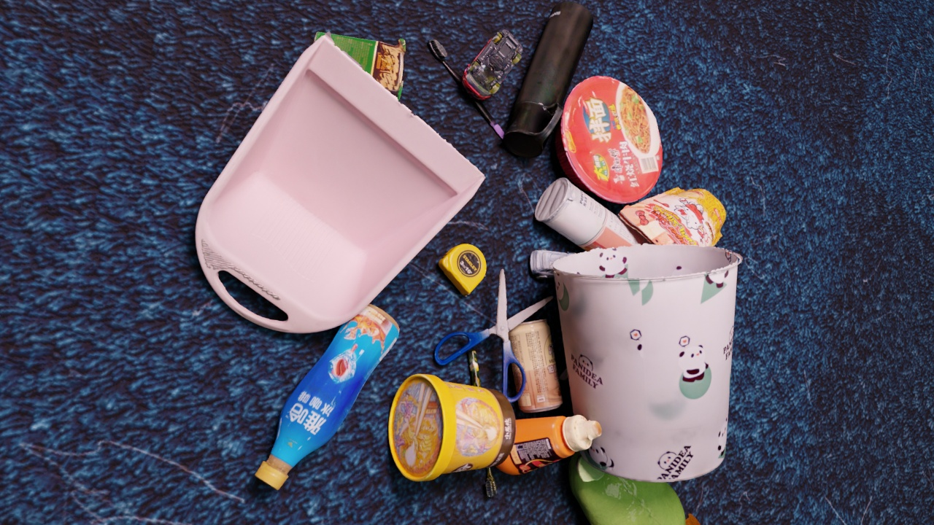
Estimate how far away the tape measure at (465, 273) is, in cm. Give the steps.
Edges: (450, 248), (479, 283)
Actual size across the view ~ 5.9 cm
Size in the image = sqrt((479 - 450)**2 + (283 - 248)**2) = 45 px
Focal length ~ 670 px
Depth = focal length * actual size / size in the image = 670 * 5.9 / 45 = 87.8 cm
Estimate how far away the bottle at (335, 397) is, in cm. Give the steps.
Edges: (382, 310), (266, 483)
Actual size across the view ~ 23.1 cm
Size in the image = sqrt((382 - 266)**2 + (483 - 310)**2) = 208 px
Depth = focal length * actual size / size in the image = 670 * 23.1 / 208 = 74.4 cm
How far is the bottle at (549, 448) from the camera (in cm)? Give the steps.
Edges: (496, 466), (601, 428)
Actual size across the view ~ 13.6 cm
Size in the image = sqrt((601 - 496)**2 + (466 - 428)**2) = 112 px
Depth = focal length * actual size / size in the image = 670 * 13.6 / 112 = 81.4 cm
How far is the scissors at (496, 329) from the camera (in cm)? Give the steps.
Edges: (553, 297), (503, 393)
Actual size across the view ~ 13.8 cm
Size in the image = sqrt((553 - 503)**2 + (393 - 297)**2) = 108 px
Depth = focal length * actual size / size in the image = 670 * 13.8 / 108 = 85.6 cm
